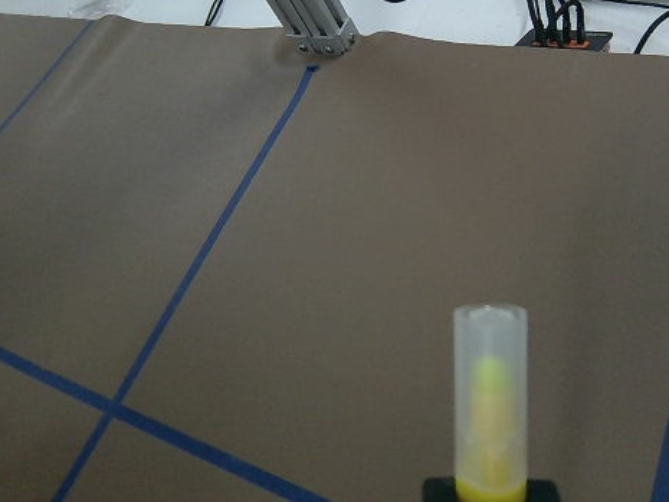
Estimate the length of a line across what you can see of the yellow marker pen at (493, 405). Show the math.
Real size ≈ 1.6 cm
Edge pixels: (455, 405), (525, 405)
Apparent size = 525 - 455 = 70 px
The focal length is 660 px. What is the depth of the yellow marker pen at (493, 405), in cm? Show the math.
Depth = focal length · real size / apparent size = 660 · 1.6 / 70 = 15.1 cm
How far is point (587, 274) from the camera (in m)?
0.46
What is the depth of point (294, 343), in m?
0.50
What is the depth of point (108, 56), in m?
0.81
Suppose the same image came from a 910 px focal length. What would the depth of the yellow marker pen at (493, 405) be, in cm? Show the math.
Depth = focal length · real size / apparent size = 910 · 1.6 / 70 = 20.8 cm
